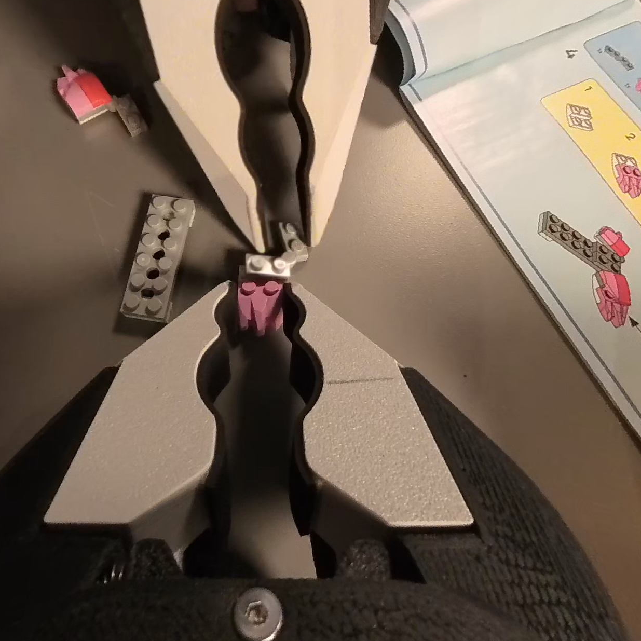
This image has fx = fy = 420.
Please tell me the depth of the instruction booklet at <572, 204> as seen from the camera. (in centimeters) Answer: 18.3
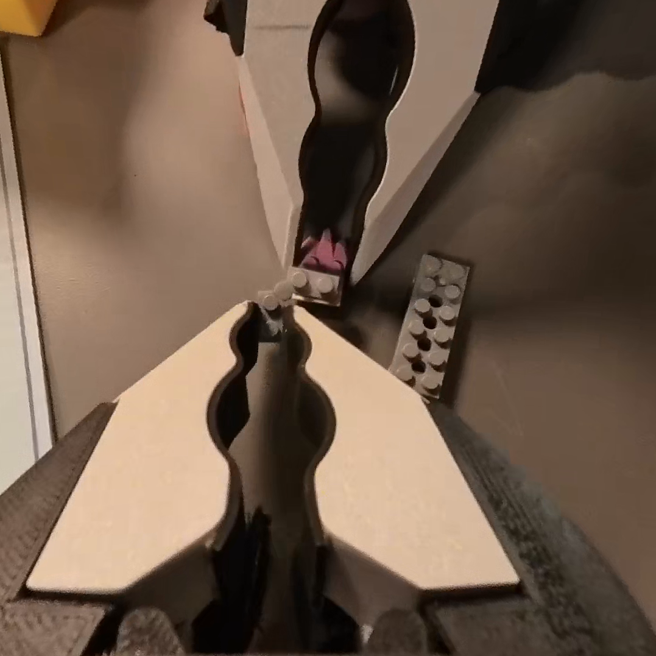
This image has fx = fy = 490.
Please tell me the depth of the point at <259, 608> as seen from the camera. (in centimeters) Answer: 12.8
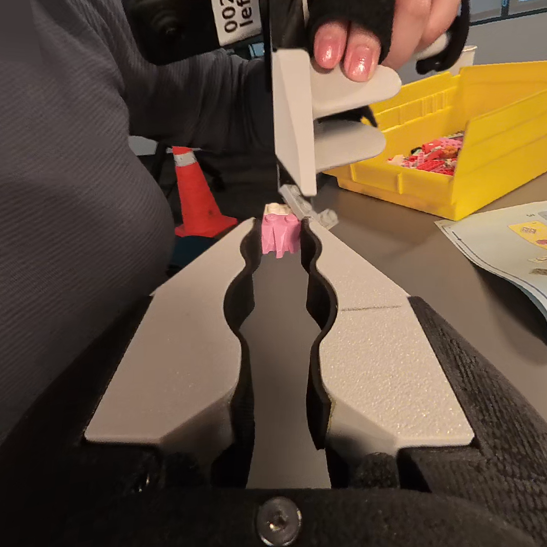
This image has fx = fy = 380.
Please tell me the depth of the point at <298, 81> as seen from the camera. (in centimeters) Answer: 15.8
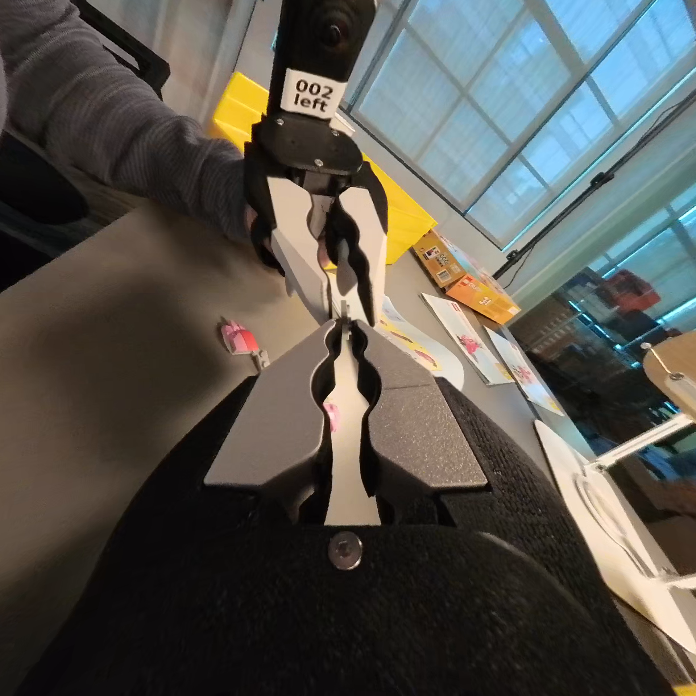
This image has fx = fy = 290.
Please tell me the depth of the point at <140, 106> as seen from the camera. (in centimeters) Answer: 23.9
